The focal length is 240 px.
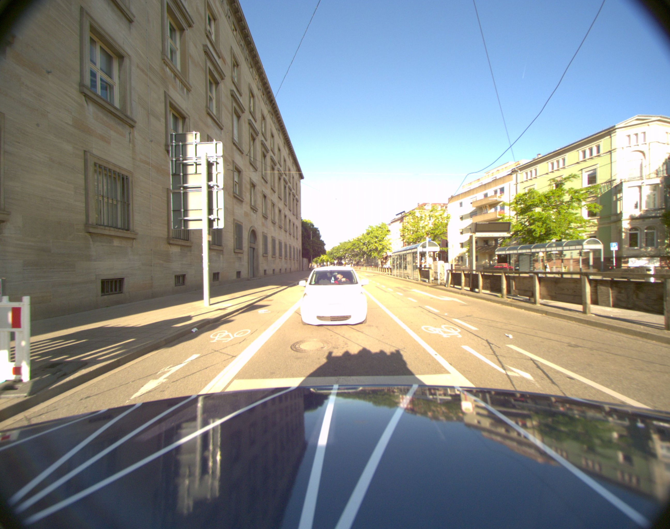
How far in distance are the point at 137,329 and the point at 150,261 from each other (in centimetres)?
471

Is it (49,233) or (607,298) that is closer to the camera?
(607,298)

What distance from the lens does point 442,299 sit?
1007 centimetres

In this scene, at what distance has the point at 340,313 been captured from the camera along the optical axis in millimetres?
5629

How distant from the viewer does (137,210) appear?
29.0ft

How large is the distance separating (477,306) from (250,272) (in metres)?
17.7

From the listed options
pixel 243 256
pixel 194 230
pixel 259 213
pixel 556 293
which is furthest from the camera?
pixel 259 213

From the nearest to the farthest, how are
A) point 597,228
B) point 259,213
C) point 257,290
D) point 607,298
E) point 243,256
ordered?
point 607,298, point 257,290, point 243,256, point 259,213, point 597,228

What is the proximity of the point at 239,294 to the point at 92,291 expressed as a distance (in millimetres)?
5596

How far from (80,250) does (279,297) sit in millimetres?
7277

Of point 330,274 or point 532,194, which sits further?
point 532,194

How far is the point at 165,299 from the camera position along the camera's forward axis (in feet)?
33.2

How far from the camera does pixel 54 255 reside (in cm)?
621

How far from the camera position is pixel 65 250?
646 cm

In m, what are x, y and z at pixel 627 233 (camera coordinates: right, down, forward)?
(36.94, -4.27, 29.88)

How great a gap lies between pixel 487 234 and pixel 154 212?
47.4 feet

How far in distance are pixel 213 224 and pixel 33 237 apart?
13.6ft

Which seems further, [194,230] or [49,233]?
[194,230]

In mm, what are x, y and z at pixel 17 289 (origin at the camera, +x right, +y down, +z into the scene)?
(-7439, 522, 5493)

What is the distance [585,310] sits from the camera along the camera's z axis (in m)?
6.97

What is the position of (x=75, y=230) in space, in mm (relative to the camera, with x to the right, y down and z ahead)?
(-7445, -1053, 6718)

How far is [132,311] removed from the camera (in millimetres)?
7778

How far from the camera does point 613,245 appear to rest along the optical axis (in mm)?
22349
